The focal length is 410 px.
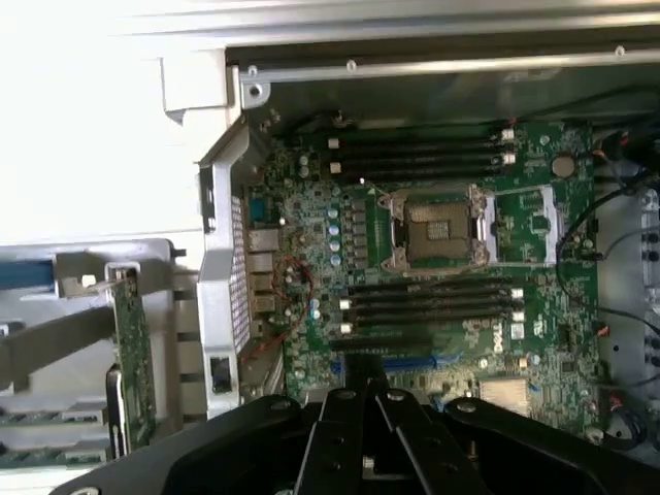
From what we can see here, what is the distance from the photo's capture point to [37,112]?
37.1 centimetres

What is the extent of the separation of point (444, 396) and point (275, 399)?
0.303 m

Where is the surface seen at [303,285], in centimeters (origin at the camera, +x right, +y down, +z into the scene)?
(-2.3, 2.9, 36.1)

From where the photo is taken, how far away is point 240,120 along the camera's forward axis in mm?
214

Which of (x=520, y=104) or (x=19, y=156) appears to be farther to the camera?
(x=19, y=156)

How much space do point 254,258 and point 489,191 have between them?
215mm

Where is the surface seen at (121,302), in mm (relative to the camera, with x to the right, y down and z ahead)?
(-159, 39, 307)

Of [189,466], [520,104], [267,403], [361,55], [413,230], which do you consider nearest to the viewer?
[189,466]

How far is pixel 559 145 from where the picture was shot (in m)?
0.359

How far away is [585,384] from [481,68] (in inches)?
12.30

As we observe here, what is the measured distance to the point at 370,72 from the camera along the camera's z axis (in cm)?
20.6

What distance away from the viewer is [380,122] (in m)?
0.347

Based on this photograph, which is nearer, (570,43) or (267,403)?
(267,403)

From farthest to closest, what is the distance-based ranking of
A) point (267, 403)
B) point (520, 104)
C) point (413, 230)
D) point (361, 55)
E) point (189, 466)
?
point (413, 230) → point (520, 104) → point (361, 55) → point (267, 403) → point (189, 466)

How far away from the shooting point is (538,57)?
208mm

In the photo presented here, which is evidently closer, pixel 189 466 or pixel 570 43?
pixel 189 466

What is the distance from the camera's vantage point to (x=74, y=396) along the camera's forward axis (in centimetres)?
37.2

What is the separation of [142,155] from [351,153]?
0.193 m

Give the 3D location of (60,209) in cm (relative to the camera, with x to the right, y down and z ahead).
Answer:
(-25.1, -3.9, 37.4)

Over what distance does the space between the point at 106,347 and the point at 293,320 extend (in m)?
0.178

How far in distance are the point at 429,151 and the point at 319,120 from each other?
0.105 meters

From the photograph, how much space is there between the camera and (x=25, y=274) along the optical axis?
307 millimetres

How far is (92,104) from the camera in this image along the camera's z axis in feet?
1.216
